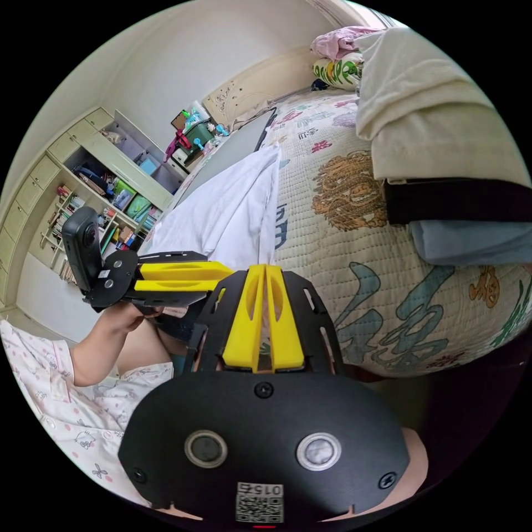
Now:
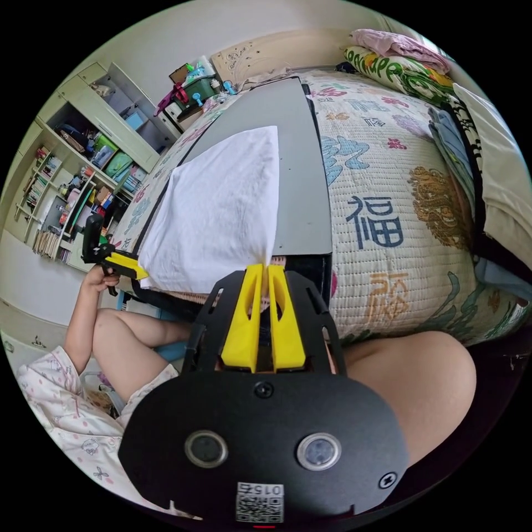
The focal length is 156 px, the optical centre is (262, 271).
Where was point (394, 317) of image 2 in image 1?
hidden
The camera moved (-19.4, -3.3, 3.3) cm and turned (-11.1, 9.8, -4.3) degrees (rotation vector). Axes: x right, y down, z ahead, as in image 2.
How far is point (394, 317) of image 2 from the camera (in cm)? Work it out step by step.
Same point in image 1: hidden, so can't triangulate
Estimated depth ≈ 15.8 cm
